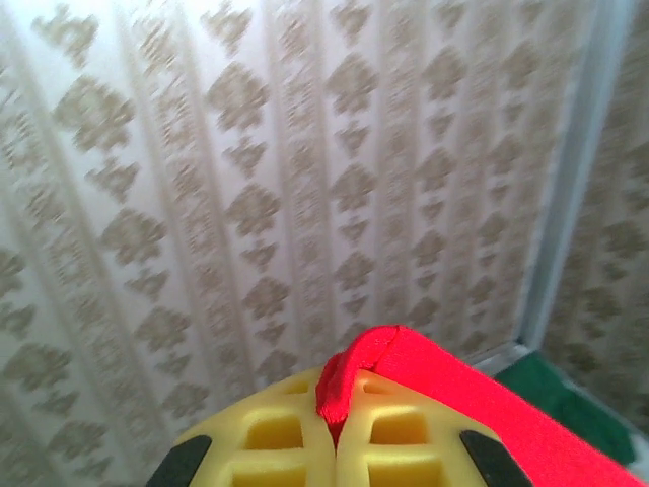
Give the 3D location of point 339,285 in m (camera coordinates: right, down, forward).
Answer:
(0.017, 0.063, 0.607)

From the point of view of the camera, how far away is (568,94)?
25.40 inches

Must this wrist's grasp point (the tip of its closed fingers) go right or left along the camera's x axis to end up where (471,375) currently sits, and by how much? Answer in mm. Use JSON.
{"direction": "right", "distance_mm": 31}

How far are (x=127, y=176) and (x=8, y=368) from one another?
265 millimetres

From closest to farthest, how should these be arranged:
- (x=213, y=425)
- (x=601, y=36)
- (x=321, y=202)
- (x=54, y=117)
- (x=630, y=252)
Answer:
(x=213, y=425) < (x=54, y=117) < (x=321, y=202) < (x=601, y=36) < (x=630, y=252)

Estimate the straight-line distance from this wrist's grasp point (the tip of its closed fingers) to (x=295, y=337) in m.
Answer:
0.534

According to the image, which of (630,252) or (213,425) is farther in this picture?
(630,252)

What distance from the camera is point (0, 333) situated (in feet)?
1.401

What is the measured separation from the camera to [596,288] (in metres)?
0.718

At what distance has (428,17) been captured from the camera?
0.483m

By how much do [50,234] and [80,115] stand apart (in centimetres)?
12.9

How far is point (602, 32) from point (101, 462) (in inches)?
38.20

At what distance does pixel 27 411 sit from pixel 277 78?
1.635ft

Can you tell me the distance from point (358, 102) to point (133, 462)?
1.978 feet

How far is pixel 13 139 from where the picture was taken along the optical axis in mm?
360

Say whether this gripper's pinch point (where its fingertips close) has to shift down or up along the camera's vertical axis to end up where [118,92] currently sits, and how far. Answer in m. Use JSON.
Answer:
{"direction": "up", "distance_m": 0.181}

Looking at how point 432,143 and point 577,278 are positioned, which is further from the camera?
point 577,278

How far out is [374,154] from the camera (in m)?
0.535

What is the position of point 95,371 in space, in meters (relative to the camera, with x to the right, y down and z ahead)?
(-0.293, 0.161, 0.494)

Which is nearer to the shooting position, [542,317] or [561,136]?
[561,136]

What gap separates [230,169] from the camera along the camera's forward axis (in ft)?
1.509

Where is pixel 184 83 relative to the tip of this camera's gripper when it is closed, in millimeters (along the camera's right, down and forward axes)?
(-149, -198, 307)

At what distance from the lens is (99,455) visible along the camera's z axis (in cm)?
54.9

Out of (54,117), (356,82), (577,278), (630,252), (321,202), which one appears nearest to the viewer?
(54,117)

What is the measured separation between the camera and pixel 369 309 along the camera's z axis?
65.9 cm

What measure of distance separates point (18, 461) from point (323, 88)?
60.3 cm

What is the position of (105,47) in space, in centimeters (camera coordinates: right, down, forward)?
(-20.5, -18.1, 36.0)
